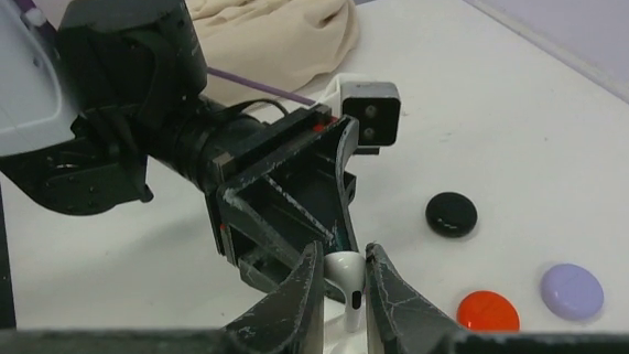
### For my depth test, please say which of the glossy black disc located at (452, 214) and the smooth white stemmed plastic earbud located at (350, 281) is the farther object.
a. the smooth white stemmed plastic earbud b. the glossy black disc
b.

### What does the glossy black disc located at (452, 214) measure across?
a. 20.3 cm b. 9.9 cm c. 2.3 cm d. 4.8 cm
d.

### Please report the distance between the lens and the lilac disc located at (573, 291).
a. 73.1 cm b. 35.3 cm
b.

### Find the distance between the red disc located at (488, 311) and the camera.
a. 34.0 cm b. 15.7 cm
a.

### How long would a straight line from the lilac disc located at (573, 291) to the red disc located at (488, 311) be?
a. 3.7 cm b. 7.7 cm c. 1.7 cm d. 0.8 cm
b.

